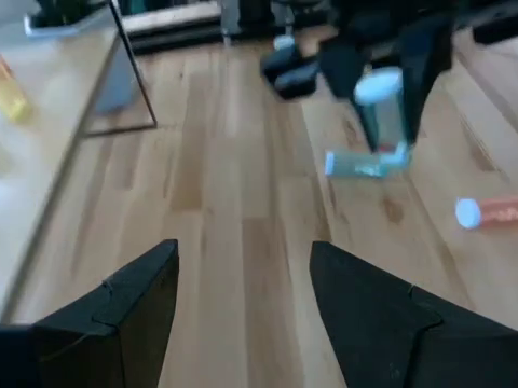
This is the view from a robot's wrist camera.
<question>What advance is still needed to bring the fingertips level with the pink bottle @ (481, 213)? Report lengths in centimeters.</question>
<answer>approximately 18.9 cm</answer>
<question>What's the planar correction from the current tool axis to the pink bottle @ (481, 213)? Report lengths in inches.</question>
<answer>right 8.8 in and down 2.5 in</answer>
